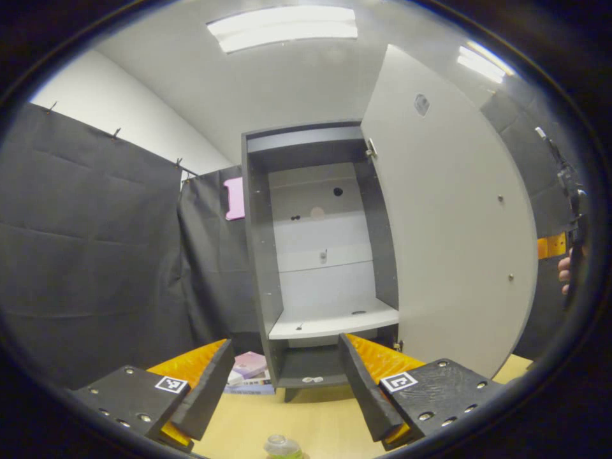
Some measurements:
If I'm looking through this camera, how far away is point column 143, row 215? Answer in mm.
909 millimetres, roughly.

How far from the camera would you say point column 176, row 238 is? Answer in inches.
Estimated at 45.4 inches.

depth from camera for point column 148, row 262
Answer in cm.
Roughly 87.7 centimetres.

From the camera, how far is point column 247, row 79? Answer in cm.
Depth: 158.6 centimetres.

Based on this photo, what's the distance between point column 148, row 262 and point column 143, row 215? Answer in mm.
It comes to 317 millimetres.

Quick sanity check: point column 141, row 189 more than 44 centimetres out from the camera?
yes

